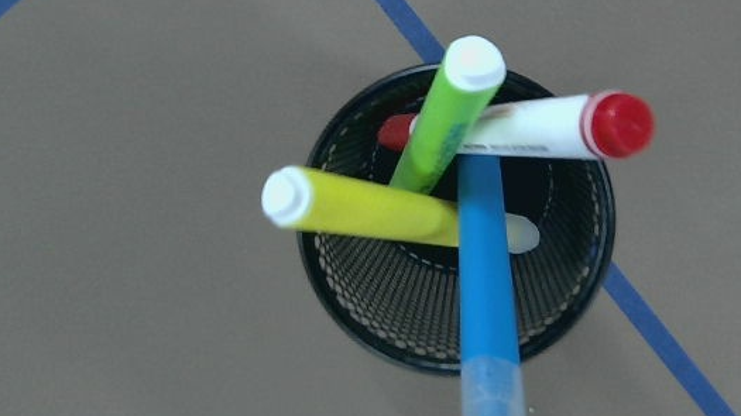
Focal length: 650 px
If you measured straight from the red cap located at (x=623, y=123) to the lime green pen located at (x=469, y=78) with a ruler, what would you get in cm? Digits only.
4
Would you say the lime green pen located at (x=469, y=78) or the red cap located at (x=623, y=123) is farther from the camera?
lime green pen
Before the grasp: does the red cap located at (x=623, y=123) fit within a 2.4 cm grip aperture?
yep
